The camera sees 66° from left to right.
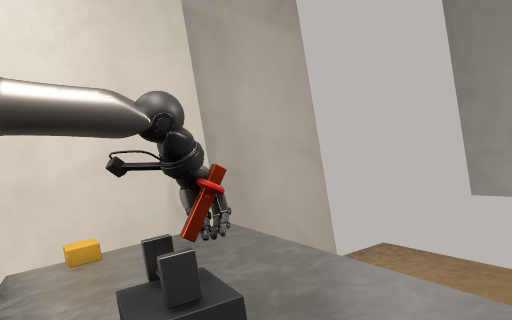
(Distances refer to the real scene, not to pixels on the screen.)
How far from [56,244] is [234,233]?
1411mm

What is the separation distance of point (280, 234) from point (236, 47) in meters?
1.463

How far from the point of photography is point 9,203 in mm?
2080

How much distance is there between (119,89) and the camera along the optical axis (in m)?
2.331

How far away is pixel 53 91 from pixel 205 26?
258.8 cm

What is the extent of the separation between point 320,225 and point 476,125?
3.205 meters

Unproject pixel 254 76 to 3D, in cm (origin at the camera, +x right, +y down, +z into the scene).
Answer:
(-1.1, -63.9, 302.5)

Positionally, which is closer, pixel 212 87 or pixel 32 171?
pixel 32 171

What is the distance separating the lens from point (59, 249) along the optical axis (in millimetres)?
2166

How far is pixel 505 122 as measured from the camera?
15.764 feet

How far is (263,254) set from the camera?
0.924 m

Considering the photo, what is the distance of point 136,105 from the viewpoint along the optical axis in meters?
0.510

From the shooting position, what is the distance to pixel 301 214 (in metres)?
3.141

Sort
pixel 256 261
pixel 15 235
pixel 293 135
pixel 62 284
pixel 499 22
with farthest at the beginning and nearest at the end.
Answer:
pixel 499 22 → pixel 293 135 → pixel 15 235 → pixel 62 284 → pixel 256 261

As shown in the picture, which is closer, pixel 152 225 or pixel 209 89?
pixel 152 225

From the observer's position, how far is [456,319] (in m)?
0.483

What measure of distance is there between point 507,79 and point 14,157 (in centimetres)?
508.9

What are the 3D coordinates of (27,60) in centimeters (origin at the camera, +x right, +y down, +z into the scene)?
(-123.8, -53.9, 214.3)

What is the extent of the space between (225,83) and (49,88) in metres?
2.516

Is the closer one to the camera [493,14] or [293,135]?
[293,135]

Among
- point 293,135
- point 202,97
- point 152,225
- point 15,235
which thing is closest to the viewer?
point 15,235

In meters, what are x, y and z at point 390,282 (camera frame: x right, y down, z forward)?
(0.215, 0.196, 0.632)

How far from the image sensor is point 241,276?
78.8cm
